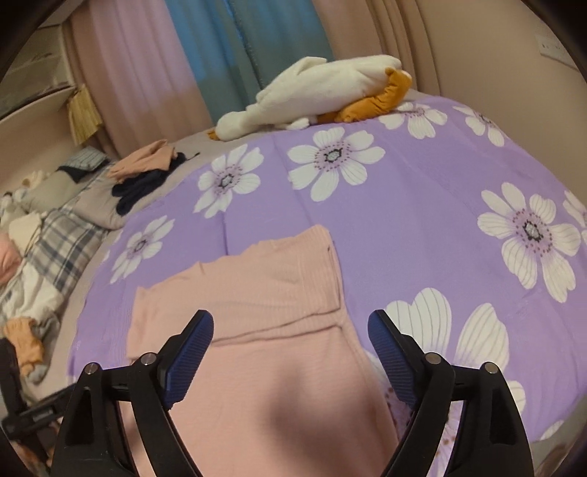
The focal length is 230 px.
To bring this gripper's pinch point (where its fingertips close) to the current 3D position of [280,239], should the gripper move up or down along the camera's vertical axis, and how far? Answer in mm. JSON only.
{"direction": "up", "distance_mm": 56}

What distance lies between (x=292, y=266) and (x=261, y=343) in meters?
0.111

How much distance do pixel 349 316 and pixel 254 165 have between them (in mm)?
480

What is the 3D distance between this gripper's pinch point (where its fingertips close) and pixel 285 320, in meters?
0.139

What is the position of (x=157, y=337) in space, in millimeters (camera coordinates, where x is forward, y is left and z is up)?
(293, 213, -135)

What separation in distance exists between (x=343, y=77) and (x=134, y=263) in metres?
0.769

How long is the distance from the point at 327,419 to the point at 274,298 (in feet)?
0.539

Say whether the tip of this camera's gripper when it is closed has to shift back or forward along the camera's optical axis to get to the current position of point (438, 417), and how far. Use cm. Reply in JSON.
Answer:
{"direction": "back", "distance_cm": 8.8}

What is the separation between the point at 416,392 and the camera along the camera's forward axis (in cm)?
5.7

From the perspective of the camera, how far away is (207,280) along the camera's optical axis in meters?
0.354

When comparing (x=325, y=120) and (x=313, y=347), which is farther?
(x=325, y=120)

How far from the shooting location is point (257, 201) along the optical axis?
19.38 inches

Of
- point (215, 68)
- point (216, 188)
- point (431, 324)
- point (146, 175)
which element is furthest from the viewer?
point (215, 68)

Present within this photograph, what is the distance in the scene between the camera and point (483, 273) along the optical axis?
0.704 feet

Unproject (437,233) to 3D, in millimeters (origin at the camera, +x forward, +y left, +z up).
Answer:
(283, -211, 27)

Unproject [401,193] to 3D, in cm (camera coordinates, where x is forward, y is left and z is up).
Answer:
(35.9, -19.2, 10.4)

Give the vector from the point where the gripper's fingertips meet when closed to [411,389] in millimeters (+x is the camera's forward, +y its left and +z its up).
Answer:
(-69, -40, -11)

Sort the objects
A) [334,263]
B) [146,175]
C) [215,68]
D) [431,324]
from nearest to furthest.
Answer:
1. [431,324]
2. [334,263]
3. [146,175]
4. [215,68]

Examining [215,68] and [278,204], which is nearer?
[278,204]

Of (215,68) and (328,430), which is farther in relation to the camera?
(215,68)

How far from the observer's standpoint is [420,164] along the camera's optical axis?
15.69 inches

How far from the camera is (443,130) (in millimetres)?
454

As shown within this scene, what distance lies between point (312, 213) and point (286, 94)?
42.4cm

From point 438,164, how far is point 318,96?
382mm

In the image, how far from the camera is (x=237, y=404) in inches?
7.84

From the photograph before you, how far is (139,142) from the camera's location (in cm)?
120.6

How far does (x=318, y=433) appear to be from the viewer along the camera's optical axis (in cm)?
15.9
